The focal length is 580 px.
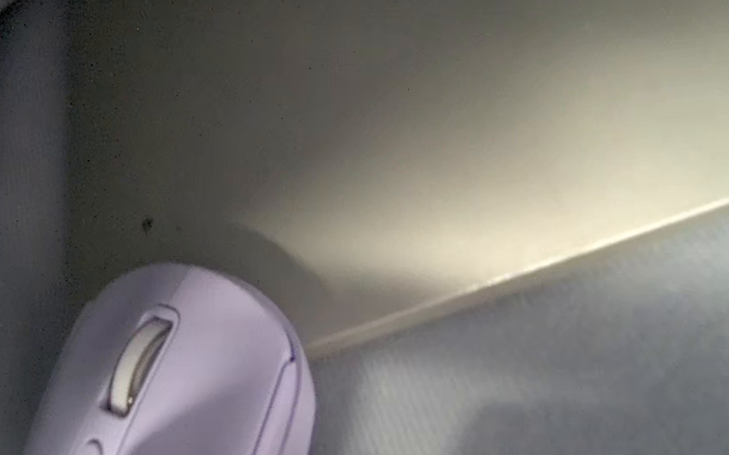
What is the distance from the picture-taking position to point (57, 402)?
4.52 inches

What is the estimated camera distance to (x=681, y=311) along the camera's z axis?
11.8 cm

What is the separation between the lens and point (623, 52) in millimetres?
126

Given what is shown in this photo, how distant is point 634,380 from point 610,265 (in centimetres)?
1.9

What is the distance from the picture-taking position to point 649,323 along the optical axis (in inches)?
4.68

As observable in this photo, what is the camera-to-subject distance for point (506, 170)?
127 millimetres

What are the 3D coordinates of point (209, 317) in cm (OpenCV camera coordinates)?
(-3.3, 1.8, 11.7)

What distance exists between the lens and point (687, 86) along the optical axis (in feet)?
0.398

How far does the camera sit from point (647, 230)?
0.396 feet

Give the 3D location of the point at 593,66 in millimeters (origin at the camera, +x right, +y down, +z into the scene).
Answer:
(42, -29, 127)

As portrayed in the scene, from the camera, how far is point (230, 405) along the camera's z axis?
112 mm

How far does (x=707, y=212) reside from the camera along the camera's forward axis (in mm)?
119

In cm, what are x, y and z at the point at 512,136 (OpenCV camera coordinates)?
(2.8, -1.7, 12.8)
